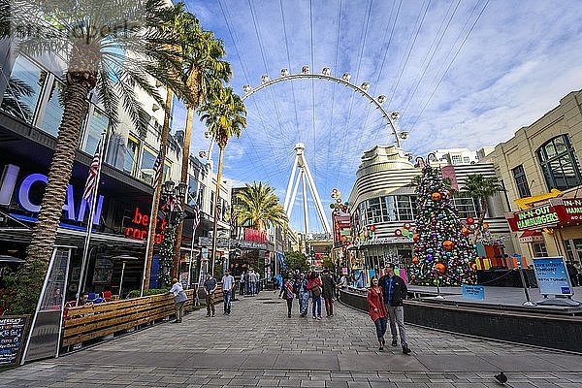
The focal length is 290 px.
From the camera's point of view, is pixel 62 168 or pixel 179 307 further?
pixel 179 307

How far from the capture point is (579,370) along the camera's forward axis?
5078 mm

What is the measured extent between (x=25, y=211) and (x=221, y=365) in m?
11.5

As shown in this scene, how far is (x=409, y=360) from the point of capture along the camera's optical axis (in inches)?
230

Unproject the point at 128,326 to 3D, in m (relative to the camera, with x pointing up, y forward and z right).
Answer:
(-4.24, 9.29, -5.20)

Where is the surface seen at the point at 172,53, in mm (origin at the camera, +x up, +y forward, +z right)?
(5399, 11180, -4577)

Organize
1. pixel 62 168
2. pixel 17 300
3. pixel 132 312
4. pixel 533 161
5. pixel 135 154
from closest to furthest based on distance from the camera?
pixel 17 300 < pixel 62 168 < pixel 132 312 < pixel 135 154 < pixel 533 161

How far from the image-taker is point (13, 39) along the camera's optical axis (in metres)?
9.91

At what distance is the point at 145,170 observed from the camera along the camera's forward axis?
19266 millimetres

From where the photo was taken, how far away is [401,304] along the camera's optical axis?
671 centimetres

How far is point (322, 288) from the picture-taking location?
45.6 feet

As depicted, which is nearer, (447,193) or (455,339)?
(455,339)

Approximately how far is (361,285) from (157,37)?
19.9 meters

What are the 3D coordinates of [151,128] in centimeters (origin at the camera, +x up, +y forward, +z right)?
(466, 2066, -991)

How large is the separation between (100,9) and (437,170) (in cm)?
1671

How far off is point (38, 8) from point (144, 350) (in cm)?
1029

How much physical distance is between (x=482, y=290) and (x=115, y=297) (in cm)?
1507

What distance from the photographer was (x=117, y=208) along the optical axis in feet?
58.5

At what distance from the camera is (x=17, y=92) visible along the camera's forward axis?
1088 cm

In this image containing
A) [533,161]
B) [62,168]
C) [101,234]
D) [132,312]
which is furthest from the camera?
[533,161]

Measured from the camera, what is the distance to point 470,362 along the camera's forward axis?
18.5 ft

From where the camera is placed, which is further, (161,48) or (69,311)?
(161,48)

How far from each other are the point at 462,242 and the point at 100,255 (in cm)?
2023
